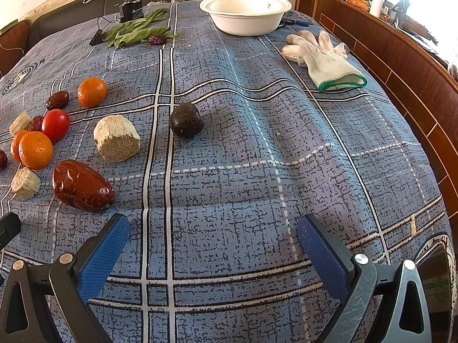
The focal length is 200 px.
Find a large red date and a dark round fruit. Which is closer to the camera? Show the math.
Large red date: at (81, 186), depth ≈ 10.2 cm
Dark round fruit: at (186, 125), depth ≈ 14.2 cm
Depths: 10.2 < 14.2
Closer: large red date
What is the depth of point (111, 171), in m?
0.134
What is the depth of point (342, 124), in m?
0.163
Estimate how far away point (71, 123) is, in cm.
16.9
